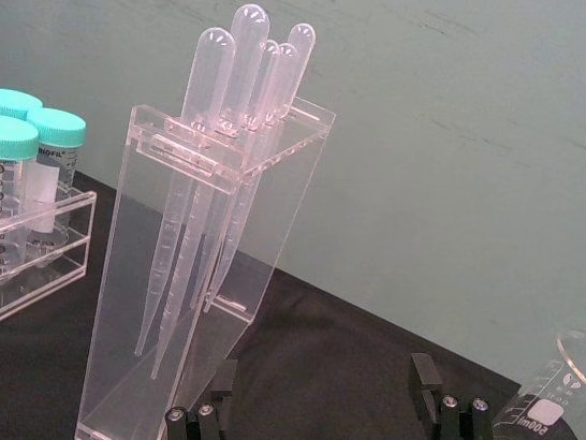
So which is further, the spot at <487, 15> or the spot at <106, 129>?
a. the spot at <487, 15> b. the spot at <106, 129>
b.
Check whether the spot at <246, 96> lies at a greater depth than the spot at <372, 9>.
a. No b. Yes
a.
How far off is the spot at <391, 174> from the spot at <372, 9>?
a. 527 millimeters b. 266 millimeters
b.
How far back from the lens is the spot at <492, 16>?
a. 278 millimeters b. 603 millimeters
b.
